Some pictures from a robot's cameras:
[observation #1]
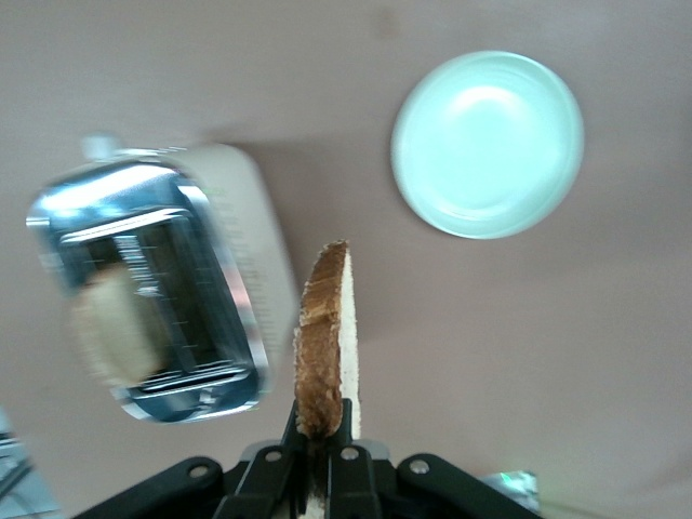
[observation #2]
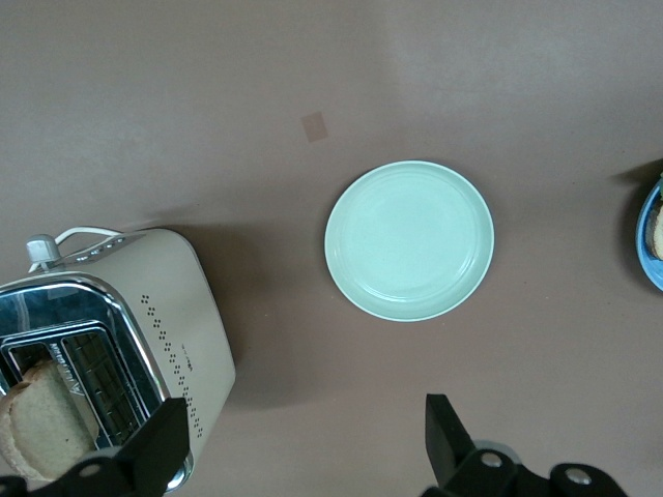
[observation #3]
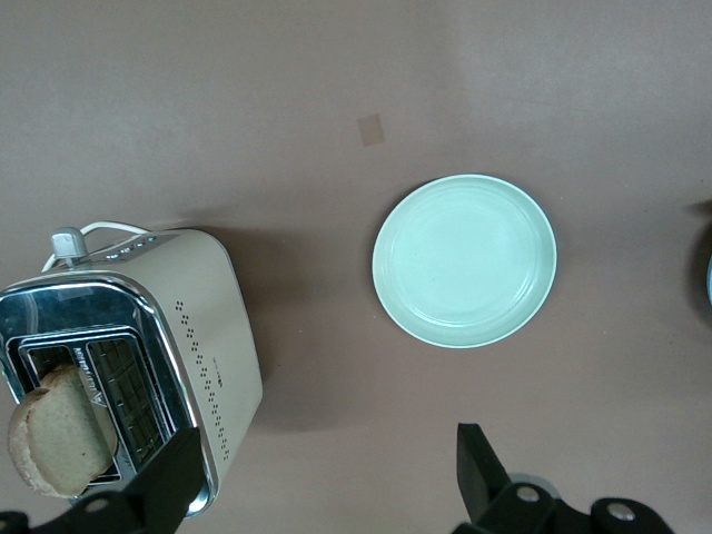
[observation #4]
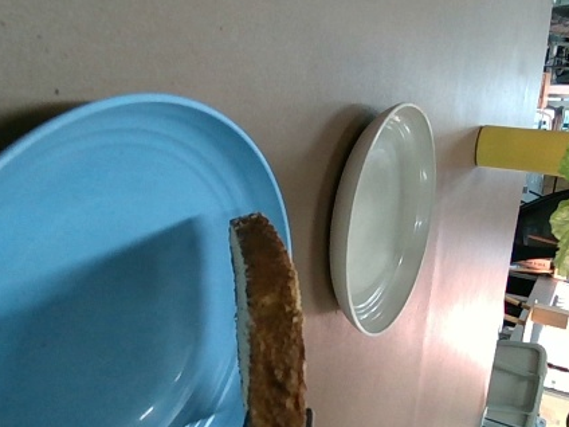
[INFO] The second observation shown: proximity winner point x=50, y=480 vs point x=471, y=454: Point x=471, y=454
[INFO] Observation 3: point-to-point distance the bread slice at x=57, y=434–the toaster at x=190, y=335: 5.1 inches
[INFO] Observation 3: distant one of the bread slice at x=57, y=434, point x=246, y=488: Point x=246, y=488
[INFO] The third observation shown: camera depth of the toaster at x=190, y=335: 14.8 inches
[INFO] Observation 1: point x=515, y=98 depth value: 17.9 inches
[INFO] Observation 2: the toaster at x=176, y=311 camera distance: 16.6 inches
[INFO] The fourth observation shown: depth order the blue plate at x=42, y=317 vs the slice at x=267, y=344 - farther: The blue plate
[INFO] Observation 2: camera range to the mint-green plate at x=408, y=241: 19.4 inches
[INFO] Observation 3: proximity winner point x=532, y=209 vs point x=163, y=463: Point x=163, y=463
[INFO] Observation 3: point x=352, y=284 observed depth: 20.1 inches
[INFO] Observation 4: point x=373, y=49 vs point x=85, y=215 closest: Point x=85, y=215
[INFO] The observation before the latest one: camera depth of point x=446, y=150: 18.0 inches
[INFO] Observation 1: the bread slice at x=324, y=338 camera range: 5.5 inches
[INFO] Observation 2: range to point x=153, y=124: 18.4 inches
